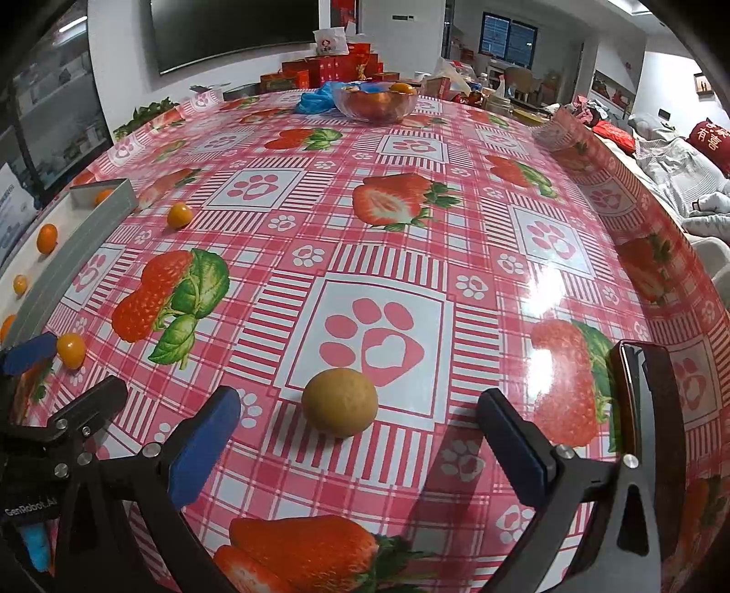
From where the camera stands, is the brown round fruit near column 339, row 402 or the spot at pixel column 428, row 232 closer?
the brown round fruit near column 339, row 402
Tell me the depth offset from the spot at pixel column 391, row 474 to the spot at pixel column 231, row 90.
~1.345 meters
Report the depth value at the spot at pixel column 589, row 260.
~0.173 meters
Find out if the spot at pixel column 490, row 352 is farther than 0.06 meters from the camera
yes
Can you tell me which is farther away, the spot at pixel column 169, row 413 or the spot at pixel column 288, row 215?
the spot at pixel column 288, row 215
